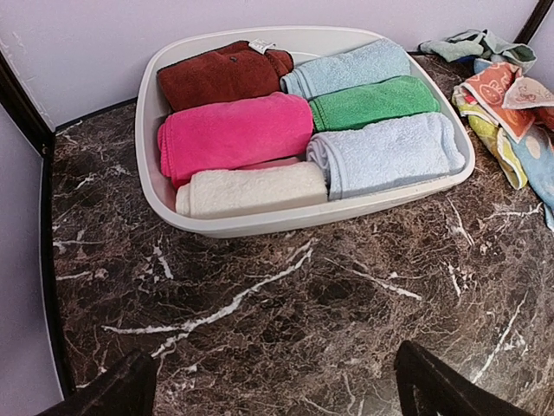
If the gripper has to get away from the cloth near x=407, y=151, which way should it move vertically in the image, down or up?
Down.
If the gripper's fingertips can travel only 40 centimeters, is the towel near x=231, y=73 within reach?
Yep.
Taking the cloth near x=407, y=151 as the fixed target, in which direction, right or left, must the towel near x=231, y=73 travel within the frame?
Right.
